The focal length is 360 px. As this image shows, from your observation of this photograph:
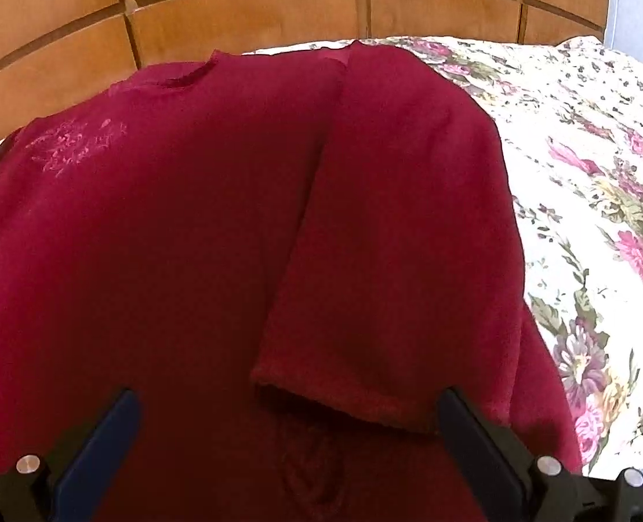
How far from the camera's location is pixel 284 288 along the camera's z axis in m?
0.135

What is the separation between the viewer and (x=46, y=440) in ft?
0.320

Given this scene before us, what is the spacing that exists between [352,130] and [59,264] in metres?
0.187

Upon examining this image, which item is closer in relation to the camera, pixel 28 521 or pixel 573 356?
pixel 28 521

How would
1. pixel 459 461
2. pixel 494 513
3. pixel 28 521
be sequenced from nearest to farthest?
1. pixel 28 521
2. pixel 494 513
3. pixel 459 461

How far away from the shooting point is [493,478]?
2.68 inches

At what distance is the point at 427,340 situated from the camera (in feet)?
0.397

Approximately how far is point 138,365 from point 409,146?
176 millimetres

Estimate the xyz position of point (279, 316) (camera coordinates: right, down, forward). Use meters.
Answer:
(-0.015, 0.020, 0.127)

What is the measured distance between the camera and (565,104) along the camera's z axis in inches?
14.56

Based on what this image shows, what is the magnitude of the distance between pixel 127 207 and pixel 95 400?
11.9 centimetres

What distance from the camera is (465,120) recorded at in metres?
0.220

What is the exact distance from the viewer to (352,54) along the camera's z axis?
300mm

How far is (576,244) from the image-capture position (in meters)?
0.172

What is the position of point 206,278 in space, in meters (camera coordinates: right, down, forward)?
(-0.049, 0.007, 0.146)

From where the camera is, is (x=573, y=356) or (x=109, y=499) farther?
(x=573, y=356)

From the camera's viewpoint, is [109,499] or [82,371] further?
[82,371]

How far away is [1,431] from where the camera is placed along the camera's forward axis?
96 mm

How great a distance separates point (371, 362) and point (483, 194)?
0.111 m

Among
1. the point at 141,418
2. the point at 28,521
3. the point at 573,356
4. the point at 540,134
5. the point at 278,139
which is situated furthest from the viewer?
the point at 540,134

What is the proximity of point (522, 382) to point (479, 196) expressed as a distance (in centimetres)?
9.5

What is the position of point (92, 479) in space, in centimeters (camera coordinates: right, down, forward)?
(-5.6, 5.4, 6.3)

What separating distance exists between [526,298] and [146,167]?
238 mm
